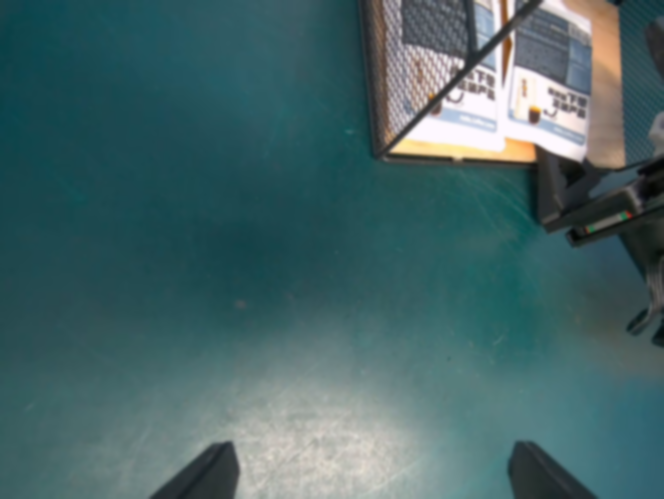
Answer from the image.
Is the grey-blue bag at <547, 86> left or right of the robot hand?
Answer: The grey-blue bag at <547, 86>? right.
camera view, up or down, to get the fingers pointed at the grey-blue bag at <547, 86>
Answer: Up, in the image.
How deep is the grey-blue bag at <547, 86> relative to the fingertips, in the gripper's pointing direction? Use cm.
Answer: It's 21.3 cm.
